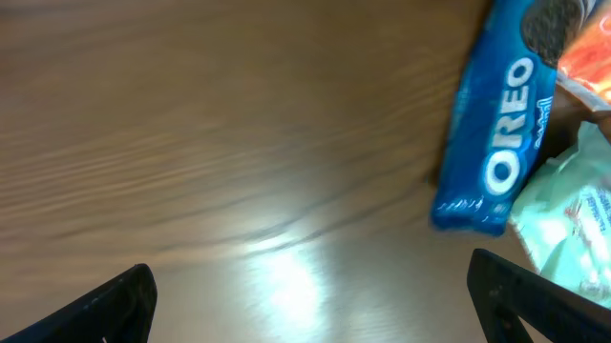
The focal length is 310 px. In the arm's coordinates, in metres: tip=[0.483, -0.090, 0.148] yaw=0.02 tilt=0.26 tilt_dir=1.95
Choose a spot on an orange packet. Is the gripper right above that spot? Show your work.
Orange packet: at (592, 48)
Where the gripper would land: (321, 179)
Gap right in the image ≈ 0.154 m
Gap up in the image ≈ 0.089 m
Image right, in the arm's axes = (cos(yaw), sin(yaw)) = (cos(0.02), sin(0.02)) = (1.000, 0.020)
Image up, in the arm's axes = (-sin(yaw), cos(yaw)) = (-0.020, 1.000)
Move = gap right × image right + gap up × image up = 0.154 × (1.000, 0.020) + 0.089 × (-0.020, 1.000) = (0.152, 0.092) m
Target = tip + move = (0.483, -0.090) + (0.152, 0.092) = (0.635, 0.002) m
Distance to move = √(0.152² + 0.092²) = 0.178 m
Lined up (within 0.02 m)? 0.178 ≥ 0.02, so no
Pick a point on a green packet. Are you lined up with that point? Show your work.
Green packet: at (573, 224)
Where the gripper would land: (321, 179)
Gap right in the image ≈ 0.162 m
Gap up in the image ≈ -0.016 m
Image right, in the arm's axes = (cos(yaw), sin(yaw)) = (cos(0.02), sin(0.02)) = (1.000, 0.020)
Image up, in the arm's axes = (-sin(yaw), cos(yaw)) = (-0.020, 1.000)
Move = gap right × image right + gap up × image up = 0.162 × (1.000, 0.020) + (-0.016) × (-0.020, 1.000) = (0.162, -0.013) m
Target = tip + move = (0.483, -0.090) + (0.162, -0.013) = (0.645, -0.103) m
Distance to move = √(0.162² + (-0.013)²) = 0.163 m
Lined up (within 0.02 m)? 0.163 ≥ 0.02, so no
